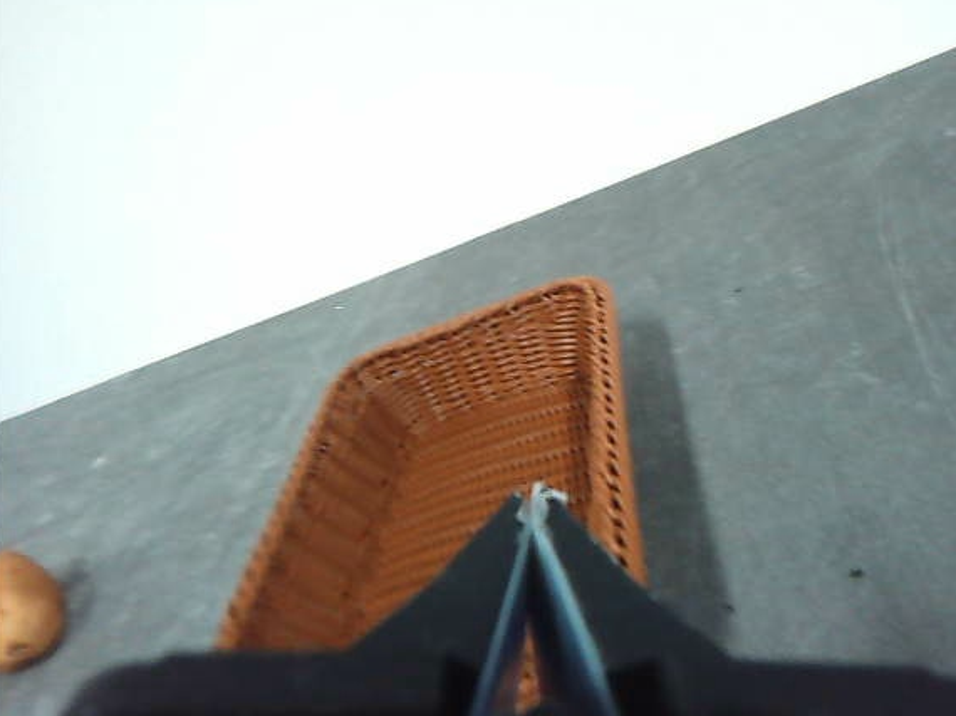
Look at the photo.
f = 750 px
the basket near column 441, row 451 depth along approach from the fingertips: 0.310m
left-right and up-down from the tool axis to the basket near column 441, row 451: left: 0.061m and down: 0.152m
